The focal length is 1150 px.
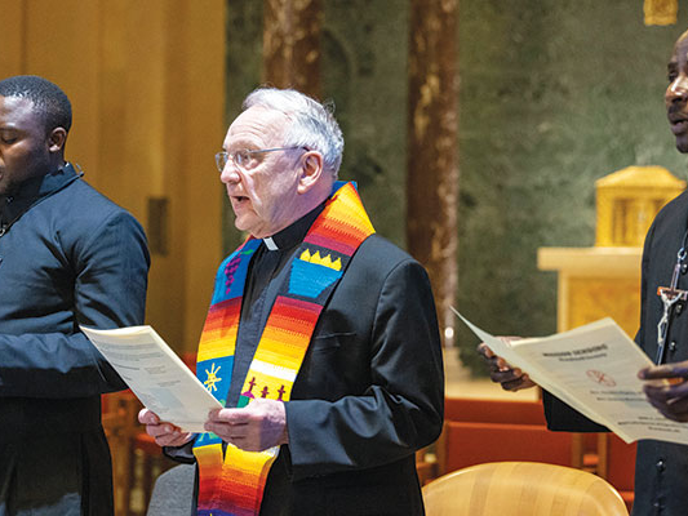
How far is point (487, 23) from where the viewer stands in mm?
12857

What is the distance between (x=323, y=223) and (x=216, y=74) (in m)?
8.90

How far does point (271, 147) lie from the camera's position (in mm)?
2580

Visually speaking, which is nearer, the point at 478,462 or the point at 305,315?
the point at 305,315

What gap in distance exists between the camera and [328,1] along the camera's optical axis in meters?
13.0

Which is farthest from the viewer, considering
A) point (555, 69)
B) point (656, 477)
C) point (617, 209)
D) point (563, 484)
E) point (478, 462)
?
point (555, 69)

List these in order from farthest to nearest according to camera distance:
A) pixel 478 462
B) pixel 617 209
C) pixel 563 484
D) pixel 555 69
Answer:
pixel 555 69
pixel 617 209
pixel 478 462
pixel 563 484

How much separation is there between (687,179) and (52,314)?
1027cm

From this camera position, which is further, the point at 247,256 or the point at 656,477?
the point at 247,256

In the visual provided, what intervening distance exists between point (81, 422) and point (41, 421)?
0.11m

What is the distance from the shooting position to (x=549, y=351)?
1.81m

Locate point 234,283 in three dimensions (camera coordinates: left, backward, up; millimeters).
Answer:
(262, -2743, -60)

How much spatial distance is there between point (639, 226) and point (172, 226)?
176 inches

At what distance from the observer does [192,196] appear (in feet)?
37.1

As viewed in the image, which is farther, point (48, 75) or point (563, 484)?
point (48, 75)

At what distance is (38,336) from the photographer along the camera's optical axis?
2.98 metres

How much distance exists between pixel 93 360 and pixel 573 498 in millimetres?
1260

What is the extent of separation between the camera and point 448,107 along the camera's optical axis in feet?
35.8

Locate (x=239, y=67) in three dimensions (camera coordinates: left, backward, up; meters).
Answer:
(1.15, -12.59, 2.09)

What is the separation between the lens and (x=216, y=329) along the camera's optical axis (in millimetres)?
2703

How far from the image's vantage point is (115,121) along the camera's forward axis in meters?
10.9

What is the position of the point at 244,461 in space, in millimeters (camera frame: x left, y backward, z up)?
(217, -2511, -445)

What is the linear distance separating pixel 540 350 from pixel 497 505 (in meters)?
1.01
